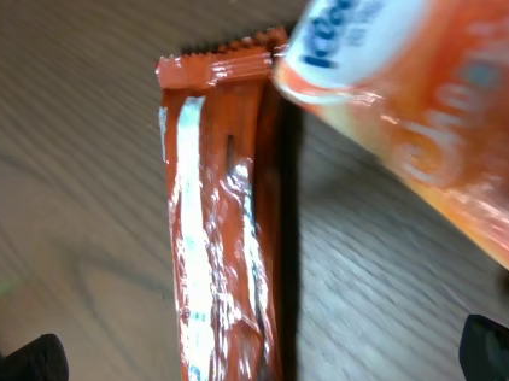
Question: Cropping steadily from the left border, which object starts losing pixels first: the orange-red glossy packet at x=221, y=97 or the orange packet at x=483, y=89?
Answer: the orange-red glossy packet

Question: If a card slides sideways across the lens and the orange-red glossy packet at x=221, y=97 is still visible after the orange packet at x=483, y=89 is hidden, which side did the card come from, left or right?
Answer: right

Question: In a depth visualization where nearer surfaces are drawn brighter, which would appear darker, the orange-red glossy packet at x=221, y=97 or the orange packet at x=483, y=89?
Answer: the orange-red glossy packet

